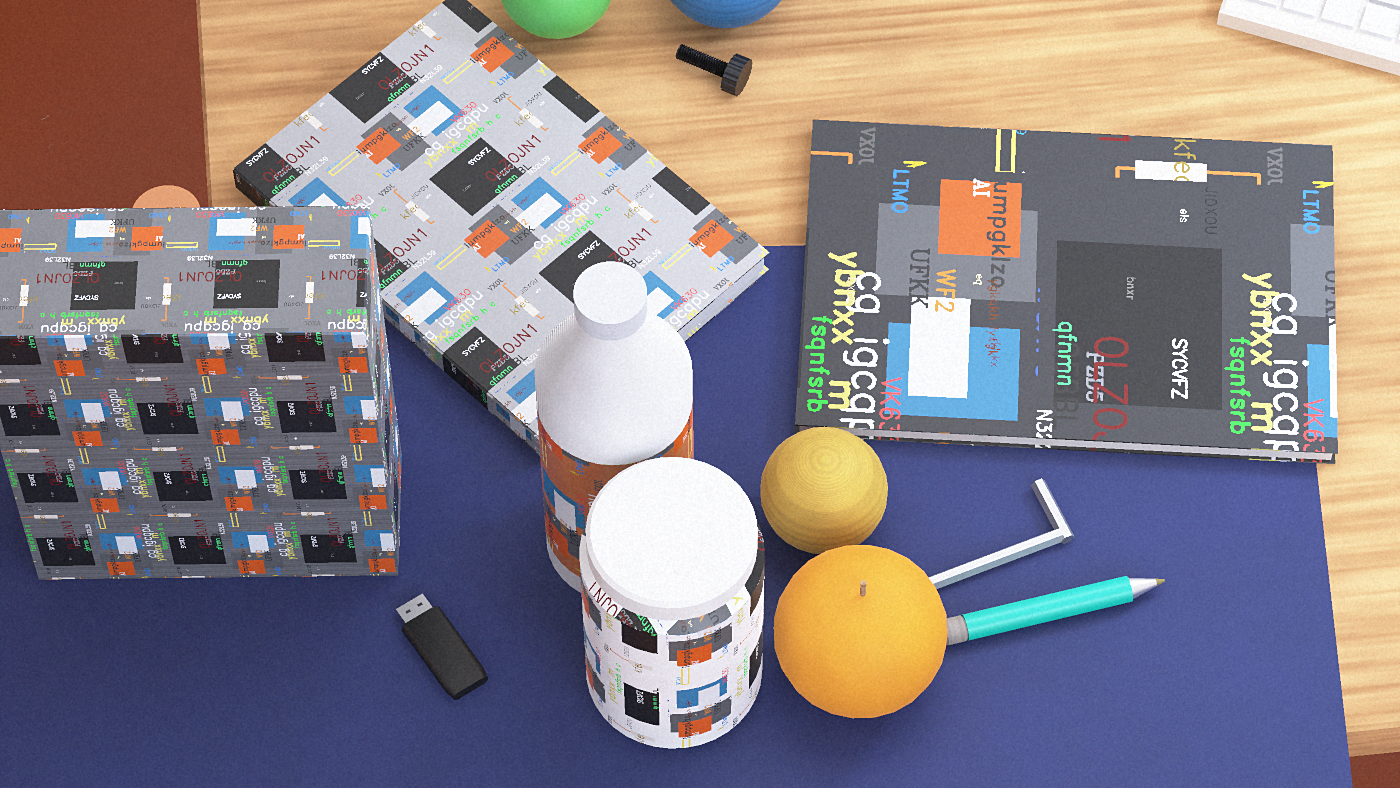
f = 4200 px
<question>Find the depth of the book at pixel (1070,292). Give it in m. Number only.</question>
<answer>1.94</answer>
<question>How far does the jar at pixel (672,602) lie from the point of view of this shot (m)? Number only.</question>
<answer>1.72</answer>
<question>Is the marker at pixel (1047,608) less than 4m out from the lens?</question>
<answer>yes</answer>
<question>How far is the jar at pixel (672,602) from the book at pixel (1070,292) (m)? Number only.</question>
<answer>0.31</answer>
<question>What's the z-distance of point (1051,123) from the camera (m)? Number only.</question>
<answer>2.00</answer>
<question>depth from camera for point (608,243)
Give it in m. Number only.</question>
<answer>1.95</answer>
